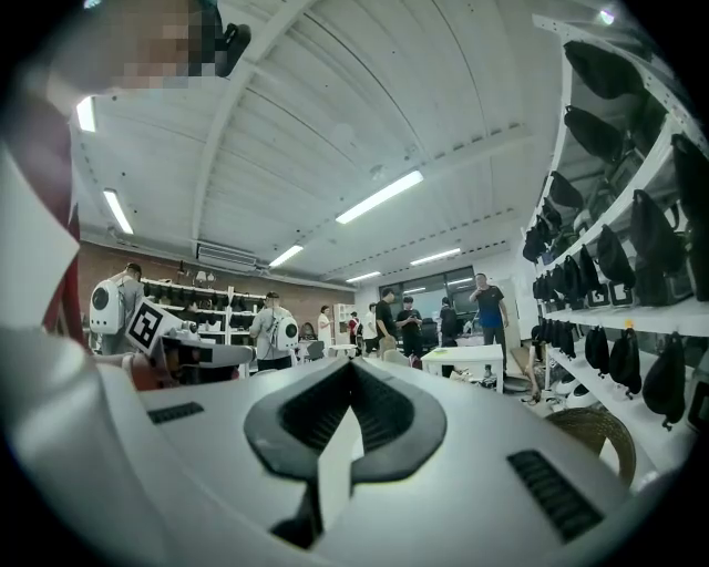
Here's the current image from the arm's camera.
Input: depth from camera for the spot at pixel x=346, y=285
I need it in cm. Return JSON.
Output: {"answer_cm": 592}
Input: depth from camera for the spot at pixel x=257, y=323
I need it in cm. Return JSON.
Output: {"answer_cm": 201}
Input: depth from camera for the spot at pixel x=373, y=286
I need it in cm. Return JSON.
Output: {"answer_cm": 577}
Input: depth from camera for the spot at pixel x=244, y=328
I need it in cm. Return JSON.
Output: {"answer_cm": 324}
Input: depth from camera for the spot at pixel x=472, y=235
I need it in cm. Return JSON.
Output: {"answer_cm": 338}
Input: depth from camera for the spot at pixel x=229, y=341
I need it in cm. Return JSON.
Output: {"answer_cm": 294}
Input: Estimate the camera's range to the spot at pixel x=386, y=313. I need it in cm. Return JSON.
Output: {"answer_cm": 296}
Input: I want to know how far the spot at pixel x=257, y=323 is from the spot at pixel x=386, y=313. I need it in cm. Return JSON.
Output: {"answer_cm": 210}
